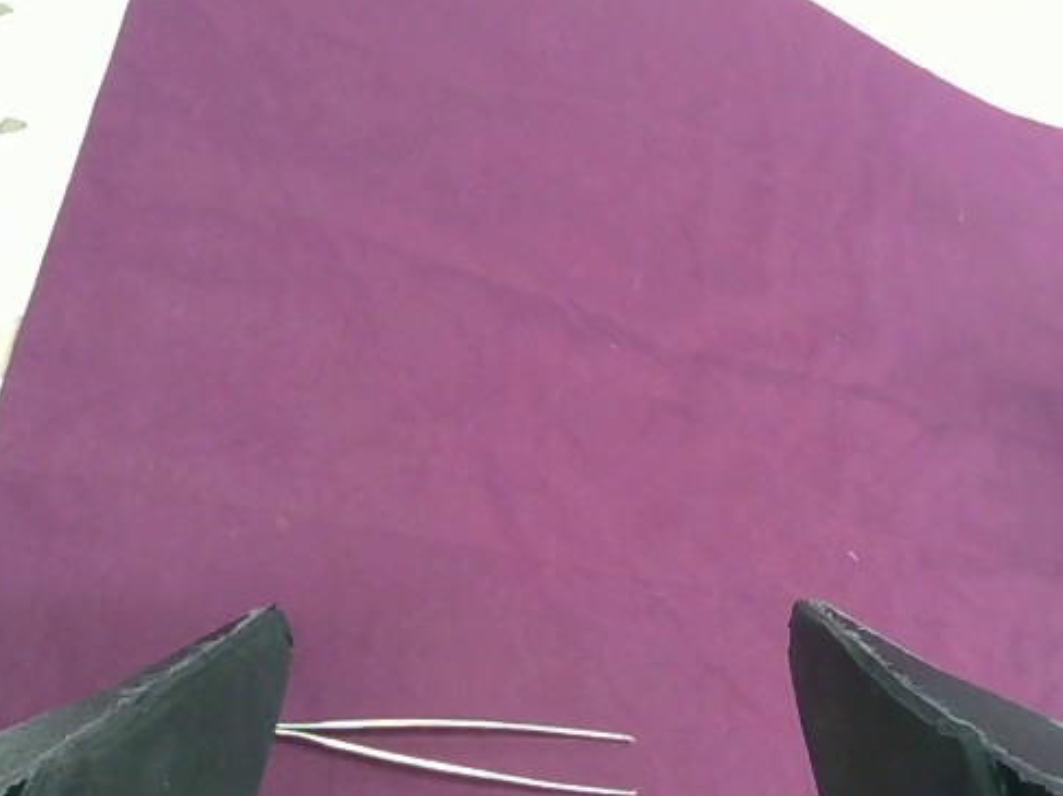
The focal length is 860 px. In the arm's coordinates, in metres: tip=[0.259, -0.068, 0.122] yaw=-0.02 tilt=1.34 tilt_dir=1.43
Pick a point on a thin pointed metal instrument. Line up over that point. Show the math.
Thin pointed metal instrument: at (377, 722)
Spot straight below the gripper: (369, 725)
Gap right in the image ≈ 0.002 m
Gap up in the image ≈ 0.001 m
Image right, in the arm's axes = (cos(yaw), sin(yaw)) = (cos(-0.02), sin(-0.02)) = (1.000, -0.020)
Image up, in the arm's axes = (-sin(yaw), cos(yaw)) = (0.020, 1.000)
Move = gap right · image right + gap up · image up = 0.002 · (1.000, -0.020) + 0.001 · (0.020, 1.000) = (0.002, 0.001) m
New position = tip + move = (0.259, -0.068) + (0.002, 0.001) = (0.261, -0.067) m
Length of the move = √(0.002² + 0.001²) = 0.002 m
Lined up before moving (within 0.02 m)? 0.002 < 0.02, so yes
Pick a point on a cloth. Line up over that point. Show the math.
Cloth: at (526, 315)
Spot straight below the gripper: (369, 725)
Gap right in the image ≈ 0.043 m
Gap up in the image ≈ 0.157 m
Image right, in the arm's axes = (cos(yaw), sin(yaw)) = (cos(-0.02), sin(-0.02)) = (1.000, -0.020)
Image up, in the arm's axes = (-sin(yaw), cos(yaw)) = (0.020, 1.000)
Move = gap right · image right + gap up · image up = 0.043 · (1.000, -0.020) + 0.157 · (0.020, 1.000) = (0.046, 0.156) m
New position = tip + move = (0.259, -0.068) + (0.046, 0.156) = (0.305, 0.088) m
Length of the move = √(0.046² + 0.156²) = 0.163 m
Lined up before moving (within 0.02 m)? 0.163 ≥ 0.02, so no
